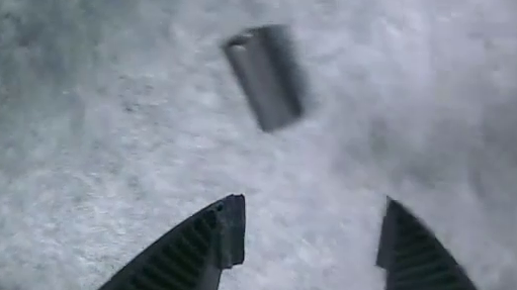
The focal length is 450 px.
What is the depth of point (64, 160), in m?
0.19
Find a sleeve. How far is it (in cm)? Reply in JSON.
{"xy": [265, 79], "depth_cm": 16.9}
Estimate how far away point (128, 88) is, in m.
0.18
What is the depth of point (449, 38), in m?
0.16
